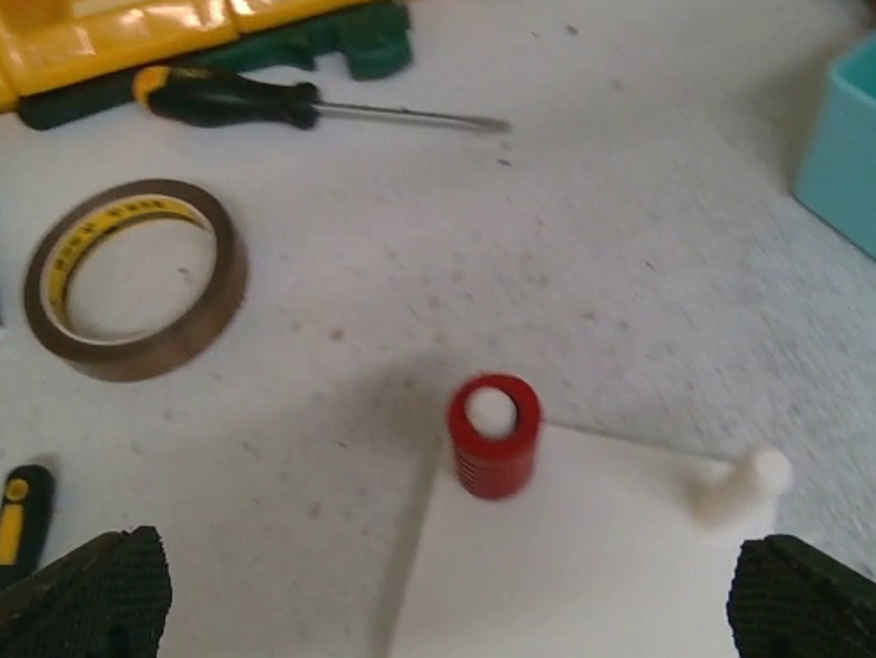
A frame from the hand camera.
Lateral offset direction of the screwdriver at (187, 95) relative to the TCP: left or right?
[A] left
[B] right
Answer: A
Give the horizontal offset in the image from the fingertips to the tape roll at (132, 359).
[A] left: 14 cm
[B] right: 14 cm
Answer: A
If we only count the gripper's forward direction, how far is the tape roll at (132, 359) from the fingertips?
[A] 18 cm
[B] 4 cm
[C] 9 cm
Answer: A
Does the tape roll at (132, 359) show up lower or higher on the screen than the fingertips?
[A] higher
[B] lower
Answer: A
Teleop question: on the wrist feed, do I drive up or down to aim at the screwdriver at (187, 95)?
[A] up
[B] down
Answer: A
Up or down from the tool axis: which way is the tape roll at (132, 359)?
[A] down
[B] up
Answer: A
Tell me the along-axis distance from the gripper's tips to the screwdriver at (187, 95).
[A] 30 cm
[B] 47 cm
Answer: A
